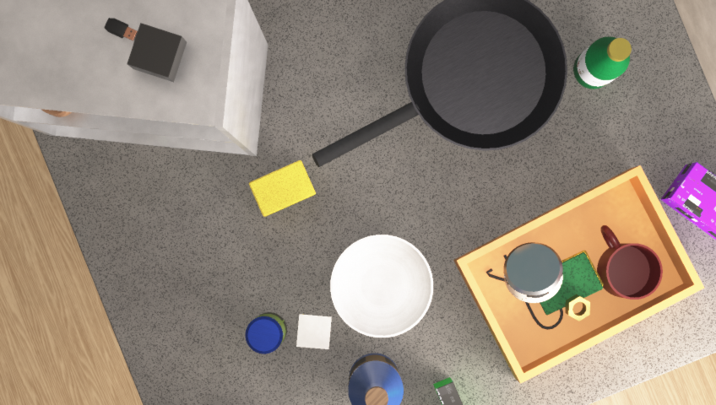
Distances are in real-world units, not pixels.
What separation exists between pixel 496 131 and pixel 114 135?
1.878 feet

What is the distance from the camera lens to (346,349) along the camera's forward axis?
2.219 m

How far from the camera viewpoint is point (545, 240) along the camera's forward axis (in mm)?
2220

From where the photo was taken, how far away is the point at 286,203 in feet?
7.201

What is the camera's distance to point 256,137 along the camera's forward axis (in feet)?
7.162

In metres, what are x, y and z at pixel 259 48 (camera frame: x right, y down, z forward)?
(-0.138, -0.216, 2.081)

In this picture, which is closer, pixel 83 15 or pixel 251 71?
pixel 83 15

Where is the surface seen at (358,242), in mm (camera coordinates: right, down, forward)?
(1, 59, 2174)

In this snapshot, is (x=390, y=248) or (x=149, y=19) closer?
(x=149, y=19)

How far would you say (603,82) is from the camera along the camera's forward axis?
7.007 feet

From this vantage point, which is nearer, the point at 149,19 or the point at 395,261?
the point at 149,19

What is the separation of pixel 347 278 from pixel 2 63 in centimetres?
70.9

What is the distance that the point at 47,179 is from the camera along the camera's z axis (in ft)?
10.118

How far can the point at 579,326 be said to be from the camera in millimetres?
2216

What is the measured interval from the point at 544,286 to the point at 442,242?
181 mm

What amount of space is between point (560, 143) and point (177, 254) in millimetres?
597

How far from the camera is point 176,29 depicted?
1679 mm
